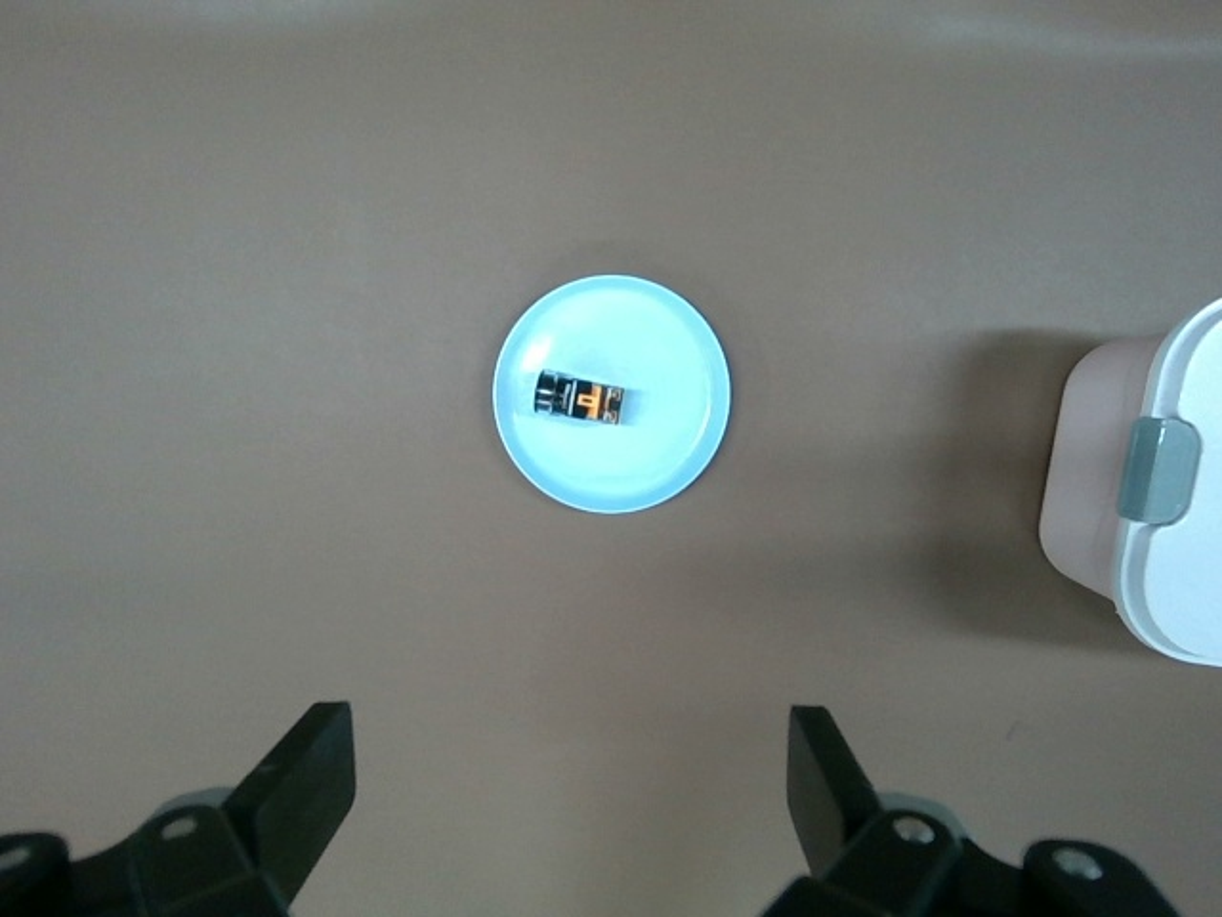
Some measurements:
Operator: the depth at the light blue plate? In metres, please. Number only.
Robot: 0.589
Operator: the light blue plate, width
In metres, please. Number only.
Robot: 0.187
